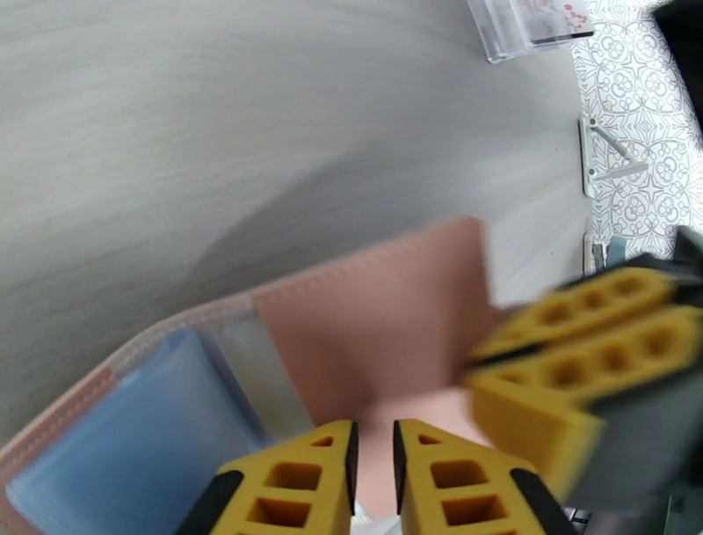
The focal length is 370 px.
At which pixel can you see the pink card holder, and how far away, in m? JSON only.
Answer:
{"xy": [378, 326], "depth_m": 0.093}

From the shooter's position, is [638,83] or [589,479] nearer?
[589,479]

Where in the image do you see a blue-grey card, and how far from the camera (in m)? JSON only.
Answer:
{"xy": [132, 440], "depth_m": 0.062}

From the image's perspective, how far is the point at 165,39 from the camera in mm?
70

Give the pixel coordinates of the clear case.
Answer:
[527, 22]

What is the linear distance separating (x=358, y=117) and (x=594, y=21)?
0.640 metres

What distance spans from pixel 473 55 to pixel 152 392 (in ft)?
0.717

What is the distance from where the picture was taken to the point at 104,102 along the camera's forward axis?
62mm

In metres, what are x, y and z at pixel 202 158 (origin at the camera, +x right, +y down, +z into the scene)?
(-0.040, -0.025, 0.083)

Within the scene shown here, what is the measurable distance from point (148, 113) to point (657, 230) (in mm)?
716

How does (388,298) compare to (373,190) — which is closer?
(388,298)

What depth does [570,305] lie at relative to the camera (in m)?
0.094

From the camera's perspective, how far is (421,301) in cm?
9.3

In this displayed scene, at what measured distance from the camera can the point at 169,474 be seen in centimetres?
6.8

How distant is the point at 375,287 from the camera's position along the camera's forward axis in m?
0.091

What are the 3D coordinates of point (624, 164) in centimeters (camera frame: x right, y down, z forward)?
(43.5, -15.7, 48.2)

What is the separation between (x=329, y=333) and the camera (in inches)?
3.55

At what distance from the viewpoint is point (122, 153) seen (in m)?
0.067

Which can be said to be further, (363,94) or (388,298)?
(363,94)

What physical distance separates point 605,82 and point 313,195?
2.094 ft
